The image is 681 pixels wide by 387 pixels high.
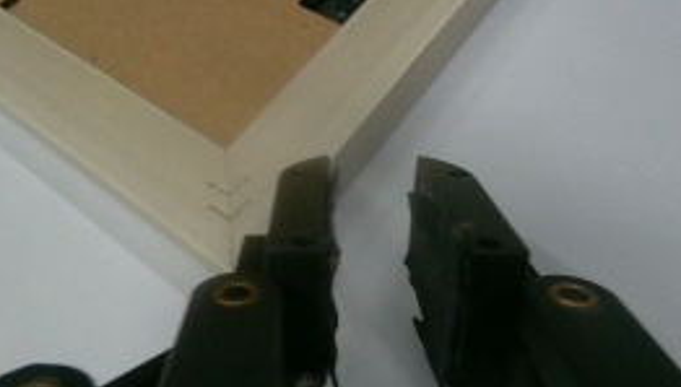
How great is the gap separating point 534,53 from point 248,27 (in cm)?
8.3

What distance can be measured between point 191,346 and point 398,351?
7.3 cm

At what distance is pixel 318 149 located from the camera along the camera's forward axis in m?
0.123

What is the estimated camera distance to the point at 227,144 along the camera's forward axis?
0.133 meters

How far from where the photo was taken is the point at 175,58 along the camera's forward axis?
16.1 cm

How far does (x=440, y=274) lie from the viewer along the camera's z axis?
8.5 cm

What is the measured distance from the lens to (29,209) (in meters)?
0.152

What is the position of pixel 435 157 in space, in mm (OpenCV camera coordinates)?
(24, -9, 147)

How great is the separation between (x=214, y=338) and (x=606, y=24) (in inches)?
5.99

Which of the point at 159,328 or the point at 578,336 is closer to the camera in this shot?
the point at 578,336

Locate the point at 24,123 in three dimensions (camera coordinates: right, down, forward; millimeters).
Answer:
(-89, -20, 154)

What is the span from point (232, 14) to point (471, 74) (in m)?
0.073

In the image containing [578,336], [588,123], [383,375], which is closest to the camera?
[578,336]

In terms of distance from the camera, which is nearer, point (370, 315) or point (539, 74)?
point (370, 315)

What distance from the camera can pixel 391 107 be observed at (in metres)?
0.139

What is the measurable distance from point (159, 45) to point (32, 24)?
47 mm

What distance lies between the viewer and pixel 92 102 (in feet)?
0.492

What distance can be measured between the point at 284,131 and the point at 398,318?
5.0 cm

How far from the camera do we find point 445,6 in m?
0.154

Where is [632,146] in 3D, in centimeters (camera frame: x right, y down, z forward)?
(7.4, -1.2, 14.6)

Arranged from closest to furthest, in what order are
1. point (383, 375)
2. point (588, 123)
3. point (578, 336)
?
point (578, 336)
point (383, 375)
point (588, 123)

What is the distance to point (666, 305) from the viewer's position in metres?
0.126

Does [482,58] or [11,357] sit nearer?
[11,357]
